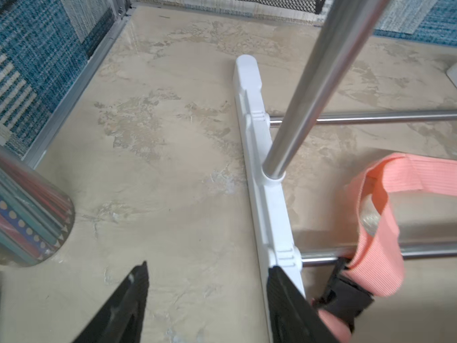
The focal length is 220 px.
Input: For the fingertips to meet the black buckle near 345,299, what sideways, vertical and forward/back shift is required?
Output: Right 0.126m; down 0.118m; forward 0.064m
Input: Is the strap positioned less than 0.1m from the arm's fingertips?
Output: No
